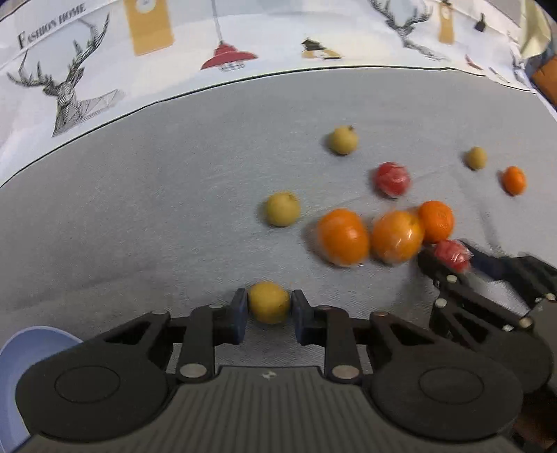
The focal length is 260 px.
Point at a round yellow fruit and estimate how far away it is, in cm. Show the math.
Position in the image: (269, 301)
Endpoints: (269, 281), (269, 323)
Size in the image = 323 − 281 = 42 px
True size ≈ 2.4 cm
Distance = focal length × true size ÷ size in the image = 260 × 2.4 ÷ 42 = 14.9 cm
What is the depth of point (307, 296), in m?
0.169
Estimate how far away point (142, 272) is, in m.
0.173
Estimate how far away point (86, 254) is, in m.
0.176
